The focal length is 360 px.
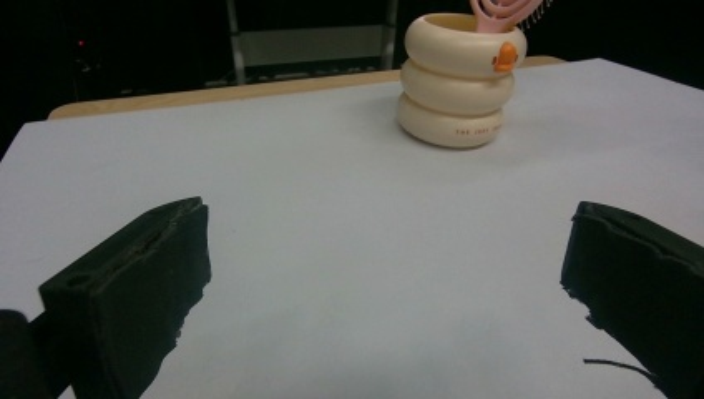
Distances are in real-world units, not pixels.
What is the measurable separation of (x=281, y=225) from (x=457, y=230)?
11.9 cm

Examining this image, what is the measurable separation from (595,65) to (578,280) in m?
0.64

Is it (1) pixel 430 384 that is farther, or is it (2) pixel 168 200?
(2) pixel 168 200

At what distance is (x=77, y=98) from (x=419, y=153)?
1.35 metres

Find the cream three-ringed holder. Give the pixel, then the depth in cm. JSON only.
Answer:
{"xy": [457, 83], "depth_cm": 29.6}

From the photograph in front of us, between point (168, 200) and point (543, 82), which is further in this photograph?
point (543, 82)

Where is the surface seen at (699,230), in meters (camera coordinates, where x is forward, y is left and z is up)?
(0.255, -0.248, -0.022)

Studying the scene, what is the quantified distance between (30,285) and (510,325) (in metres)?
0.26

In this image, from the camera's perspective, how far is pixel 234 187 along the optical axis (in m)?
0.27

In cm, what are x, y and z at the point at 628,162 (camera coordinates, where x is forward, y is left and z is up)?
(33.0, -25.5, 3.5)

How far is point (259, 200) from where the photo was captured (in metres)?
0.26

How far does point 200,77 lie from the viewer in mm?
1610

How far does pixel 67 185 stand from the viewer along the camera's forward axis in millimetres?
266

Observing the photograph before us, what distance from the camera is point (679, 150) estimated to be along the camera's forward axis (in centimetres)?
35.3

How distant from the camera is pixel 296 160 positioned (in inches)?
12.11

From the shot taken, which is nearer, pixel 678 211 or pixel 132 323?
pixel 132 323

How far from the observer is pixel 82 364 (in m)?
0.06

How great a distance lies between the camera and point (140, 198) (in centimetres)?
25.8
